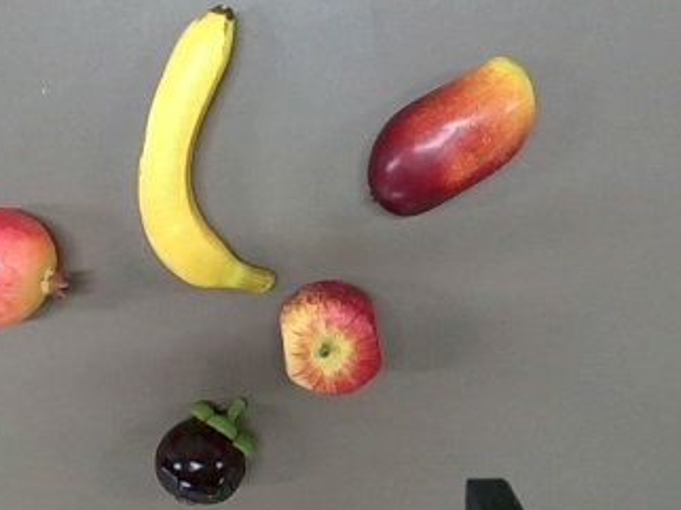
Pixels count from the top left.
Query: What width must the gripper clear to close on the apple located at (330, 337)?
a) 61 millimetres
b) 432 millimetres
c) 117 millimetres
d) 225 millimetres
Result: a) 61 millimetres
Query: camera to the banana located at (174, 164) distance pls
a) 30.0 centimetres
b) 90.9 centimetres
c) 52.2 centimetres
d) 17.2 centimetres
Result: c) 52.2 centimetres
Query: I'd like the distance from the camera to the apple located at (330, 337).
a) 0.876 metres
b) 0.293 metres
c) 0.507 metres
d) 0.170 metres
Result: c) 0.507 metres
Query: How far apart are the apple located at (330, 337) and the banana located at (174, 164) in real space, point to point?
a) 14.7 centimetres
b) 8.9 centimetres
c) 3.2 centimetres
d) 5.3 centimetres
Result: a) 14.7 centimetres
